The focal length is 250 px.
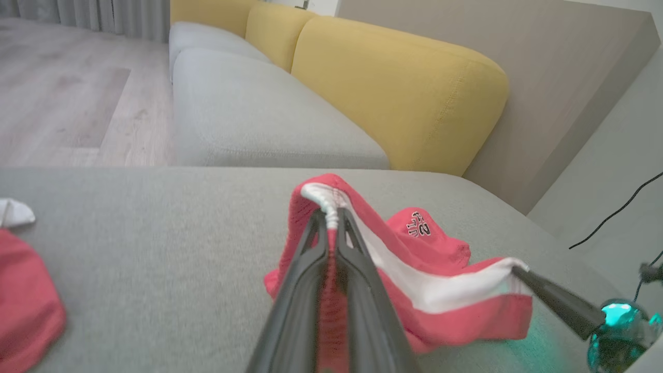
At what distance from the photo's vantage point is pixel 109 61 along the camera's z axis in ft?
5.754

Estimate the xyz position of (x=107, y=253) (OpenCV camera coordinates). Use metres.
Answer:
(-0.200, 0.050, 0.220)

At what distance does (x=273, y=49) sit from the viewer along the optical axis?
5.528 ft

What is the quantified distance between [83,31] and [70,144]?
234.3cm

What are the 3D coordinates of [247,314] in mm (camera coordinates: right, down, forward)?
(-70, 98, 212)

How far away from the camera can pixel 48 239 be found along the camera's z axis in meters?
0.214

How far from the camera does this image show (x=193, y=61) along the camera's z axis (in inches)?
39.52

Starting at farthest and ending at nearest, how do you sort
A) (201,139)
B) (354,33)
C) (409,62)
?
(354,33) → (409,62) → (201,139)

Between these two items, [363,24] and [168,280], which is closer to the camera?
[168,280]

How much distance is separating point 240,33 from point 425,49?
2.198 metres

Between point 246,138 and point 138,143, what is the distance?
785 millimetres

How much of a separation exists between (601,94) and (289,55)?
1448mm

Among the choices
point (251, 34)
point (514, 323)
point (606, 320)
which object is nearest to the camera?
point (606, 320)

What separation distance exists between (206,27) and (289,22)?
2.833ft

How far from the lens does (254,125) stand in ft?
2.020

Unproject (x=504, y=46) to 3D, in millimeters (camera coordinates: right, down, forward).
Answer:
(594, -517, 840)

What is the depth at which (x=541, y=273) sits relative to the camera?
0.408m

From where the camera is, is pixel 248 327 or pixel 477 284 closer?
pixel 248 327

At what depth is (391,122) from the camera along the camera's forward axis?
0.850 meters

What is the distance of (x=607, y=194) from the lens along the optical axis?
0.785 meters

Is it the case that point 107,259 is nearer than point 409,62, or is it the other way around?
point 107,259

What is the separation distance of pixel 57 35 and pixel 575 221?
3633 millimetres

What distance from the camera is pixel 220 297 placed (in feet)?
0.712
